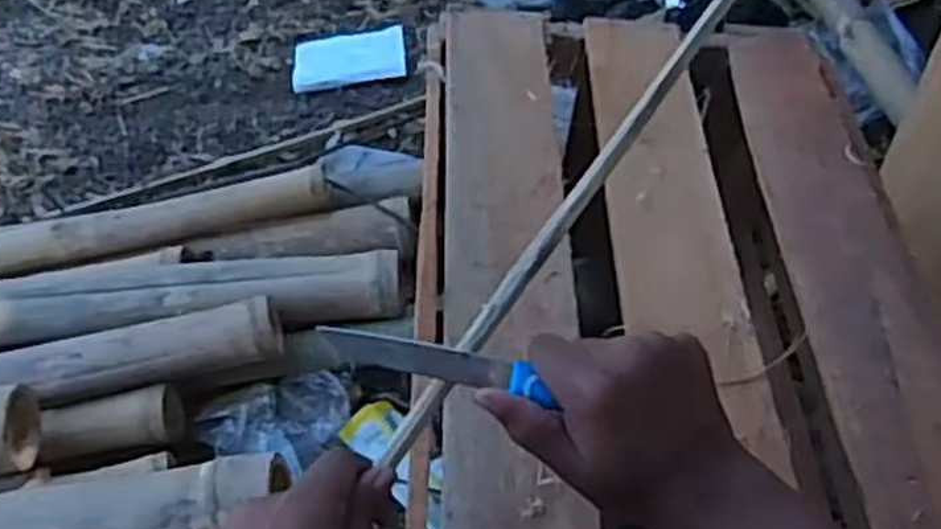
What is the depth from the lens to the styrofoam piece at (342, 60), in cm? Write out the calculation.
Edge pixels: (291, 73), (408, 52)
Actual size across the line of sight ≈ 19.1 cm
Size in pixels = √((408 − 291)² + (73 − 52)²) = 119 px
Focal length ≈ 960 px
Depth = focal length × actual size ÷ size in pixels = 960 × 19.1 ÷ 119 = 154.1 cm
